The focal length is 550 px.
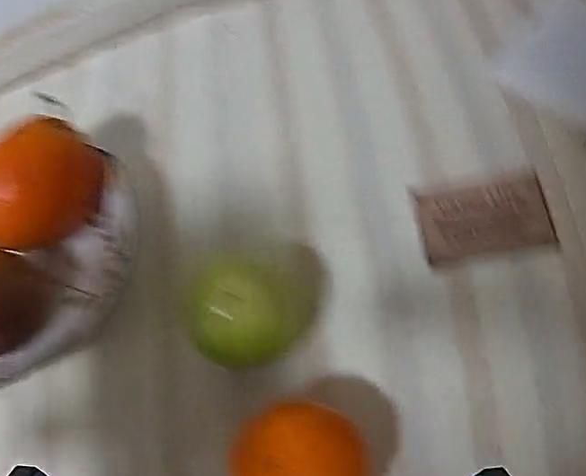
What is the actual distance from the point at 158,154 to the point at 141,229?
5.5 centimetres

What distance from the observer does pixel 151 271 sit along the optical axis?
12.75 inches

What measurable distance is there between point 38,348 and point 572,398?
0.984 ft

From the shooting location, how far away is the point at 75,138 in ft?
1.005

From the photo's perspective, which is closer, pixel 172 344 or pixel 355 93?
pixel 172 344

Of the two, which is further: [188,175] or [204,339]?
[188,175]

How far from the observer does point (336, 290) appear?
0.291 metres

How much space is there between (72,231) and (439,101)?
0.777 ft

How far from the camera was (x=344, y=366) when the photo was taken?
0.894 feet

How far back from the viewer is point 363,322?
0.280 m

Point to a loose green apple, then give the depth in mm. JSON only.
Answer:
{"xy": [240, 311], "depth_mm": 243}

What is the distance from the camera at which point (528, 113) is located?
1.009 ft

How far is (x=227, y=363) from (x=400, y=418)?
88 mm

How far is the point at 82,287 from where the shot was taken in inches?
12.71

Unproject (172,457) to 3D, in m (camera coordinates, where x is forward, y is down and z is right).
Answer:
(0.273, 0.115, -0.064)

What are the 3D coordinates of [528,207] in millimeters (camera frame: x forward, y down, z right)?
(284, -19, 127)

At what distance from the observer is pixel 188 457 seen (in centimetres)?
27.1

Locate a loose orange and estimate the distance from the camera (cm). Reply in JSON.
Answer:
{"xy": [300, 468], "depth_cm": 21.4}

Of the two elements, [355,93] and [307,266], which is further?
[355,93]
